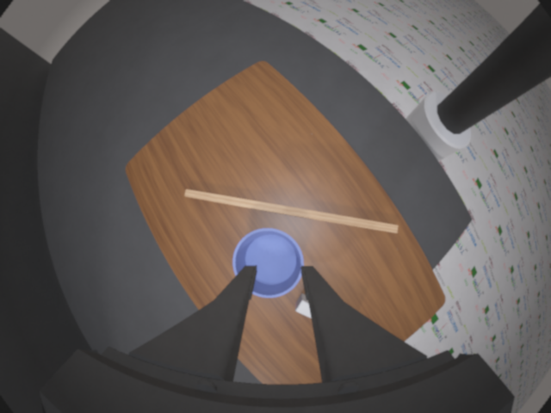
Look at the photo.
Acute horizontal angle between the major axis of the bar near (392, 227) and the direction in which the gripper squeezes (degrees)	10
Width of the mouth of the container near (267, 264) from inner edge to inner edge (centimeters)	6
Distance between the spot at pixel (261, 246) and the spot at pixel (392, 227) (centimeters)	14
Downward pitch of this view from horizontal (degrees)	82
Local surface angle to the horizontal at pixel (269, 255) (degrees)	0
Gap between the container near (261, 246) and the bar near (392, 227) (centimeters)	2
